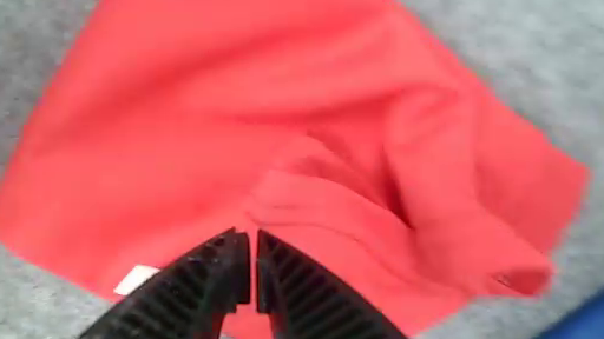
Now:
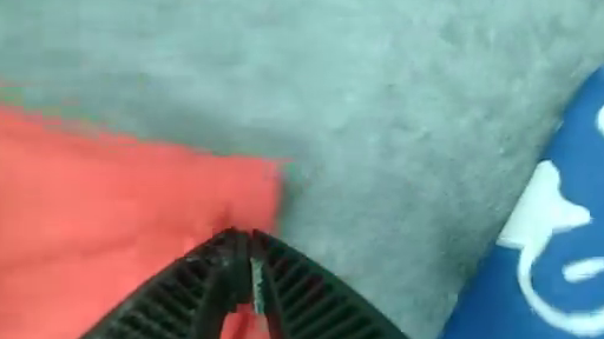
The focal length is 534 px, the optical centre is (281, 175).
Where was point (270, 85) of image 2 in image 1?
[596, 109]
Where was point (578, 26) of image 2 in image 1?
out of view
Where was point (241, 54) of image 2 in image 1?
[592, 84]
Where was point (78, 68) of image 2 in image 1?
[498, 51]
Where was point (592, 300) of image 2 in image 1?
out of view
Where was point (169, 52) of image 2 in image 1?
[555, 65]
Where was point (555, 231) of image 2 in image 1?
out of view
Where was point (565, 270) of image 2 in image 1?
out of view
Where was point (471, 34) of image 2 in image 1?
out of view
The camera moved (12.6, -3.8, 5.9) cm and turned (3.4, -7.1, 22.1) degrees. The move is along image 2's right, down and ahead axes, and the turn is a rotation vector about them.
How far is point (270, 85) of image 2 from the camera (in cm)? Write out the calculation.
Same point in image 1: (596, 109)
Lens distortion: small
Without the rotation = (596, 109) rotated by (-3.4, 7.1, -22.1) degrees = (639, 2)
Parallax in x = 639 - 270 = 369 px
Pixels from centre = 639 - 281 = 358 px
Depth = (focal length × move right - pixels from centre × move ahead) / parallax = (534 × 12.6 - 358 × 5.9) / 369 = (6728.4 - 2112.2) / 369 = 4616.2 / 369 = 12.5 cm
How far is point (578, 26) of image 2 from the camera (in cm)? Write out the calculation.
Same point in image 1: out of view, so can't triangulate
Estimated depth ≈ 12.5 cm
